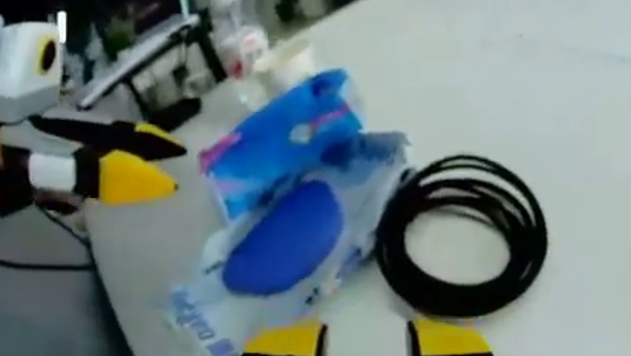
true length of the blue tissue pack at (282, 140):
13 cm
